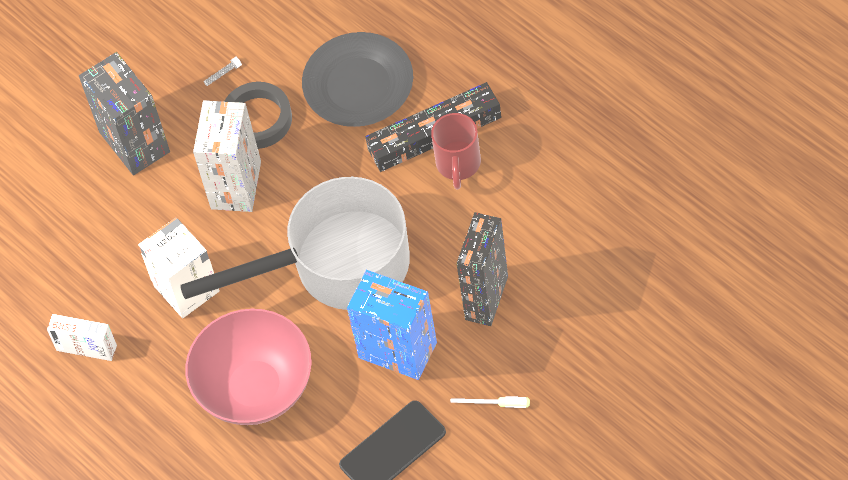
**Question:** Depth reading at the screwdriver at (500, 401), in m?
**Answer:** About 3.73 m.

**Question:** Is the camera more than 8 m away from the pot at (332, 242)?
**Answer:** nope

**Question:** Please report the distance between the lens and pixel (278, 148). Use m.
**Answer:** Depth: 3.98 m.

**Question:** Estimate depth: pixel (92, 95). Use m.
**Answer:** That's 3.88 m.

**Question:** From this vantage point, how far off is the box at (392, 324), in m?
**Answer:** It's roughly 3.65 m from the lens.

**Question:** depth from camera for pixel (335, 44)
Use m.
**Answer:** 4.05 m, roughly.

